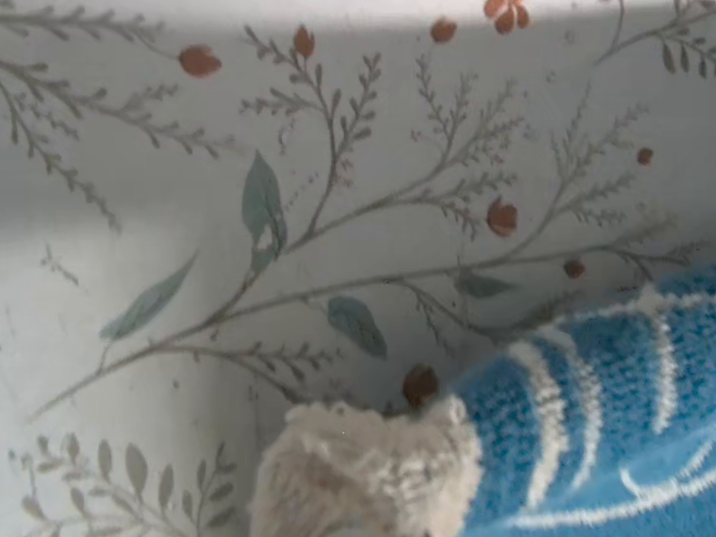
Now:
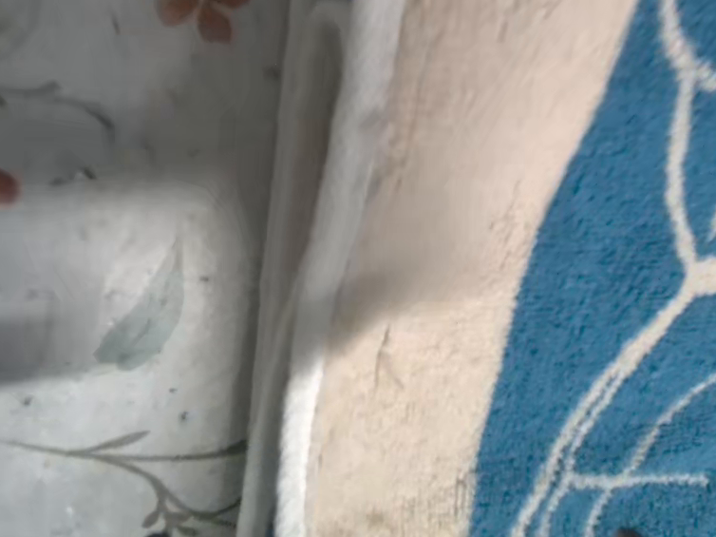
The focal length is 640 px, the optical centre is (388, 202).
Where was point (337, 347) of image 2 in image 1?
out of view
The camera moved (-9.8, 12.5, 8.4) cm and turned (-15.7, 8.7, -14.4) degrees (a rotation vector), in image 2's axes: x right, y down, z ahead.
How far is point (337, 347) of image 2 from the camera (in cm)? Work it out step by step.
Match in image 1: out of view, so can't triangulate
Estimated depth ≈ 10.5 cm
